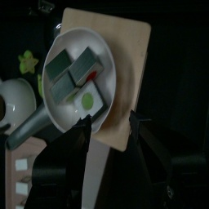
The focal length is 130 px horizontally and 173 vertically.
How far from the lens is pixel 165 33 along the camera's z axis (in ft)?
0.926

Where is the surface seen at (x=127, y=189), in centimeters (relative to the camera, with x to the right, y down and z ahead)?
(5.7, 15.5, 31.1)

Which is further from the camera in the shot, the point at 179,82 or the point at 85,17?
the point at 179,82

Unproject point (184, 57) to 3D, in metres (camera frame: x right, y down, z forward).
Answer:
(0.173, -0.076, 0.272)

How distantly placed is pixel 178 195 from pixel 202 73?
0.270m

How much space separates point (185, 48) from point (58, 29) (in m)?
0.290

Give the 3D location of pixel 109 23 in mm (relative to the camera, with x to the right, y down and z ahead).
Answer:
(9, -98, 204)

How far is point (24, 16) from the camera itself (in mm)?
365

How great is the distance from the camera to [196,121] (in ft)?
0.875

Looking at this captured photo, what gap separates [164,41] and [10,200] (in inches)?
21.93

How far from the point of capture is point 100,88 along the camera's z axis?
0.202 metres

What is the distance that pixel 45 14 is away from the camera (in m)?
0.338

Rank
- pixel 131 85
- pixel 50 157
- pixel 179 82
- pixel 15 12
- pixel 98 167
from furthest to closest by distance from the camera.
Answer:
pixel 15 12, pixel 179 82, pixel 98 167, pixel 131 85, pixel 50 157

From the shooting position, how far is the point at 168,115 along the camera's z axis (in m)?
0.283

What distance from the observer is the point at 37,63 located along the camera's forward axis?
0.378 m

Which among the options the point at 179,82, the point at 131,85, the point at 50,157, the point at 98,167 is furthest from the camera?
the point at 179,82

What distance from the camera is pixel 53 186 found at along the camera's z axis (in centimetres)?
7.0

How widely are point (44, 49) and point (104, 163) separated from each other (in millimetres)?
296

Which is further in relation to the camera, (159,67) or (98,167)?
(159,67)

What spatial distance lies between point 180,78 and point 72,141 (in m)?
0.271

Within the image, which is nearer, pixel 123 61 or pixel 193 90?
pixel 123 61

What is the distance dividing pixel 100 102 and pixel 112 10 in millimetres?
211

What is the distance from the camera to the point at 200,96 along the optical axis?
0.264m
